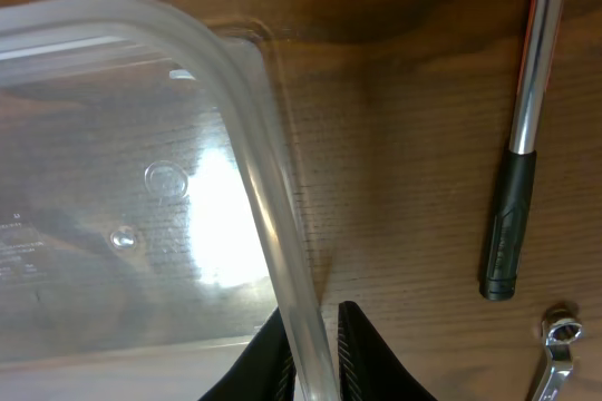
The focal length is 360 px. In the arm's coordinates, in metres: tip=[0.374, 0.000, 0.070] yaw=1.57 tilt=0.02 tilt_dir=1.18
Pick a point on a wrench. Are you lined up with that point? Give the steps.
Wrench: pixel (561, 323)
Spot straight below the gripper: (308, 198)
Offset right in the picture ≈ 0.139 m
Offset up in the picture ≈ -0.074 m
Picture right, in the arm's axes = (cos(yaw), sin(yaw)) = (cos(1.57), sin(1.57)) = (0.001, 1.000)
Picture up, in the arm's axes = (-sin(yaw), cos(yaw)) = (-1.000, 0.001)
Move = offset right × picture right + offset up × picture up = 0.139 × (0.001, 1.000) + (-0.074) × (-1.000, 0.001) = (0.074, 0.139) m
Target = tip + move = (0.374, 0.000) + (0.074, 0.139) = (0.448, 0.139) m
Length of the move = √(0.074² + 0.139²) = 0.157 m
Lined up (within 0.02 m)? 0.157 ≥ 0.02, so no
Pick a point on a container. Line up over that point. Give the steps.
Container: pixel (132, 265)
Spot straight below the gripper: (308, 198)
Offset right in the picture ≈ -0.092 m
Offset up in the picture ≈ -0.039 m
Picture right, in the arm's axes = (cos(yaw), sin(yaw)) = (cos(1.57), sin(1.57)) = (0.001, 1.000)
Picture up, in the arm's axes = (-sin(yaw), cos(yaw)) = (-1.000, 0.001)
Move = offset right × picture right + offset up × picture up = -0.092 × (0.001, 1.000) + (-0.039) × (-1.000, 0.001) = (0.039, -0.092) m
Target = tip + move = (0.374, 0.000) + (0.039, -0.092) = (0.413, -0.092) m
Length of the move = √(0.039² + (-0.092)²) = 0.100 m
Lined up already (within 0.02 m)? 0.100 ≥ 0.02, so no
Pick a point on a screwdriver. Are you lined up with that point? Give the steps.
Screwdriver: pixel (516, 173)
Spot straight below the gripper: (308, 198)
Offset right in the picture ≈ 0.089 m
Offset up in the picture ≈ 0.017 m
Picture right, in the arm's axes = (cos(yaw), sin(yaw)) = (cos(1.57), sin(1.57)) = (0.001, 1.000)
Picture up, in the arm's axes = (-sin(yaw), cos(yaw)) = (-1.000, 0.001)
Move = offset right × picture right + offset up × picture up = 0.089 × (0.001, 1.000) + 0.017 × (-1.000, 0.001) = (-0.017, 0.089) m
Target = tip + move = (0.374, 0.000) + (-0.017, 0.089) = (0.357, 0.089) m
Length of the move = √((-0.017)² + 0.089²) = 0.091 m
Lined up (within 0.02 m)? 0.091 ≥ 0.02, so no
